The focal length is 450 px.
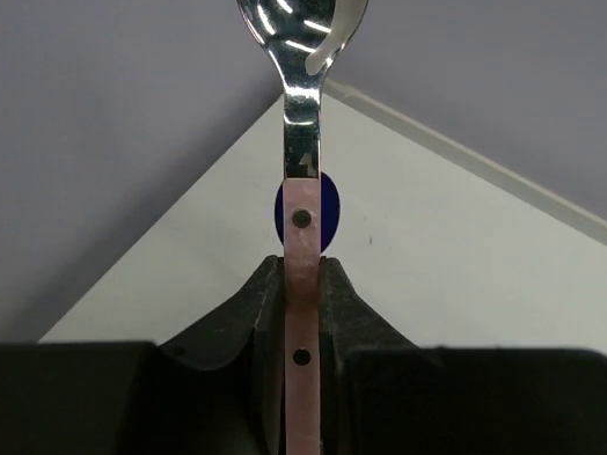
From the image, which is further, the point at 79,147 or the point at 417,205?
the point at 417,205

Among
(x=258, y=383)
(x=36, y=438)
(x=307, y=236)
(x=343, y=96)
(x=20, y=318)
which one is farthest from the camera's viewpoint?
(x=343, y=96)

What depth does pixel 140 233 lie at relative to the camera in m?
0.465

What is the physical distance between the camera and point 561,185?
1.558ft

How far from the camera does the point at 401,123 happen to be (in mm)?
529

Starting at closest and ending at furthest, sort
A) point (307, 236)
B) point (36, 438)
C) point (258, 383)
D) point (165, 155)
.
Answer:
point (36, 438), point (258, 383), point (307, 236), point (165, 155)

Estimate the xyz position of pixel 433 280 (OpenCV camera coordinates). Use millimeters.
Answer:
(122, 50, 423)

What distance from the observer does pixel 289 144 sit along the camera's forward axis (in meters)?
0.133

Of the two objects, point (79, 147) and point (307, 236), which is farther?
point (79, 147)

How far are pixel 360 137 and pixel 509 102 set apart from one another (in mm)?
156

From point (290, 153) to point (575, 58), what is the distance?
352 millimetres

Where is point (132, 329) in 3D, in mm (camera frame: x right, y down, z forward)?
(-146, 87, 395)

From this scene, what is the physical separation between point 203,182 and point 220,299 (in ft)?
0.422

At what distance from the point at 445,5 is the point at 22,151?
0.366 metres

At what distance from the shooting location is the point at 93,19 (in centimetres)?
30.4

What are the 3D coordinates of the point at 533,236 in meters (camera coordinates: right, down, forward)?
(0.232, 0.009, 0.448)

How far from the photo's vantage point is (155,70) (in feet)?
1.242

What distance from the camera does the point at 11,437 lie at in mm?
31

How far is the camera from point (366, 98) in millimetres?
547

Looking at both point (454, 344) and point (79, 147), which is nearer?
point (79, 147)

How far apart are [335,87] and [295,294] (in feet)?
1.521

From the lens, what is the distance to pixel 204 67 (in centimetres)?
42.9

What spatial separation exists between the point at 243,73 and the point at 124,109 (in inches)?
6.27
